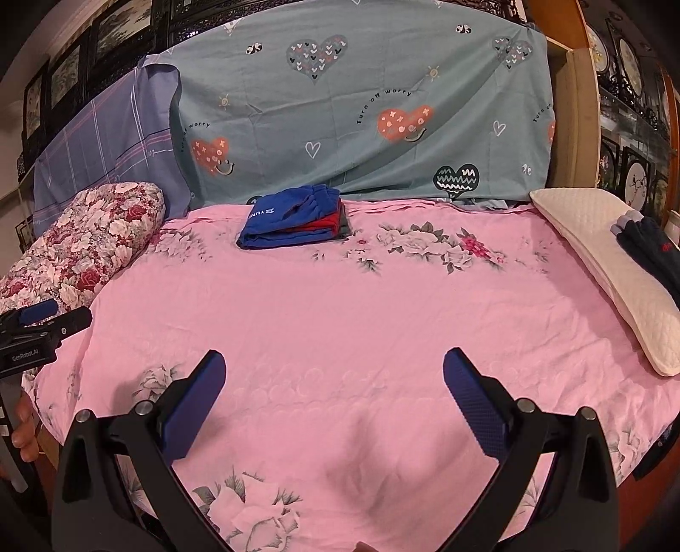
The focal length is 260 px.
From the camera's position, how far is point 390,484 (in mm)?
172

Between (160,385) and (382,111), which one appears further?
(382,111)

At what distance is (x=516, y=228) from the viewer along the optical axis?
58.7 centimetres

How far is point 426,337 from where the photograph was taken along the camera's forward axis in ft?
1.081

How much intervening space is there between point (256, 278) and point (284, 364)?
8.55 inches

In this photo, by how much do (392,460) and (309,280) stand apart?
0.327 m

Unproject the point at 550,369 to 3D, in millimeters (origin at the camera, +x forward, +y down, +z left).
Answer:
(247, 124, -287)

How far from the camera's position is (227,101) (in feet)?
1.970

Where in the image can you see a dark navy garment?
(655, 251)

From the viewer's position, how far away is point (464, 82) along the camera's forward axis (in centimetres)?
51.2

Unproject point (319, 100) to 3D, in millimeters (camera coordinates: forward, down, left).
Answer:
(601, -486, 48)

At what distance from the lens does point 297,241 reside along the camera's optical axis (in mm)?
564

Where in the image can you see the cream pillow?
[604, 255]

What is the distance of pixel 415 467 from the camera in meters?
0.184

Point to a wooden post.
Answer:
(574, 128)

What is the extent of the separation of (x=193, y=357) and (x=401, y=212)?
1.884ft

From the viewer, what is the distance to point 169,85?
1.746 ft

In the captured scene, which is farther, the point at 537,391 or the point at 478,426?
the point at 537,391

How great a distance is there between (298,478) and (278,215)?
50.8 centimetres

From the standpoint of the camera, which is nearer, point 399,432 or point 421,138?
point 399,432
